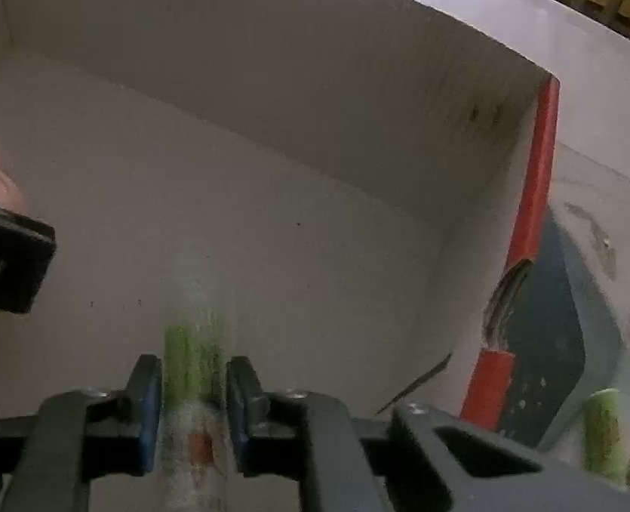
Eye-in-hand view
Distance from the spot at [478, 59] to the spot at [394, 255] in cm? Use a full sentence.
The distance of the spot at [394, 255] from the spot at [478, 59] is about 10.2 cm.
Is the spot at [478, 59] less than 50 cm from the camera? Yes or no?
yes
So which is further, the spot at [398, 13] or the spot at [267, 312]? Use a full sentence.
From the camera's viewpoint, the farther of the spot at [398, 13] and the spot at [267, 312] is the spot at [267, 312].
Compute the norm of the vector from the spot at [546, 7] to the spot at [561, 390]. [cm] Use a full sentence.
The spot at [546, 7] and the spot at [561, 390] are 33.4 cm apart.
